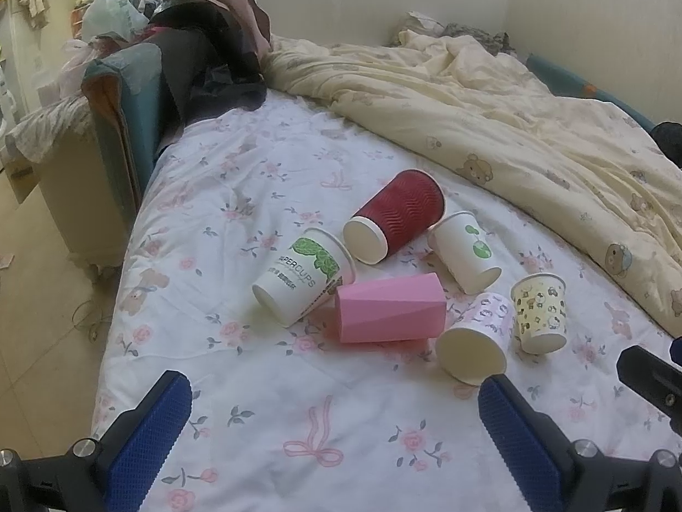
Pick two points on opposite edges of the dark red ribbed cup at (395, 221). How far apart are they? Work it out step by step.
Actual size ~ 6.9 cm
Edges: (376, 194), (410, 241)
Size in the image = sqrt((410 - 376)**2 + (241 - 194)**2) = 58 px
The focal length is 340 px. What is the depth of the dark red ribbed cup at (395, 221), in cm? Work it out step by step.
Depth = focal length * actual size / size in the image = 340 * 6.9 / 58 = 40.4 cm
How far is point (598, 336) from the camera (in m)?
0.33
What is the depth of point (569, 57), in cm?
98.5
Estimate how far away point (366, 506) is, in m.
0.21
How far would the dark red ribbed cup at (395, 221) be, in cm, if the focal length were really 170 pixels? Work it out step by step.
Depth = focal length * actual size / size in the image = 170 * 6.9 / 58 = 20.2 cm
